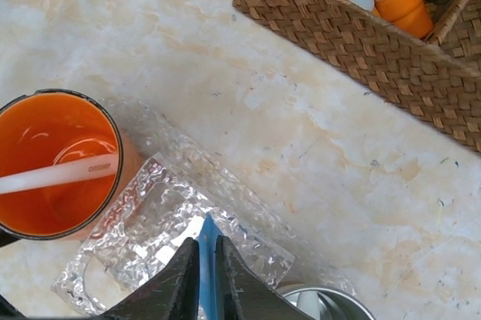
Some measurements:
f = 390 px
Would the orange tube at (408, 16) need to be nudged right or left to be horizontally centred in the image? Left
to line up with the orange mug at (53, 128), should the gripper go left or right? Left
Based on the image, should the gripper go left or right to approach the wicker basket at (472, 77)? Right
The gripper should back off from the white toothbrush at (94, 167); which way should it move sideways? Right
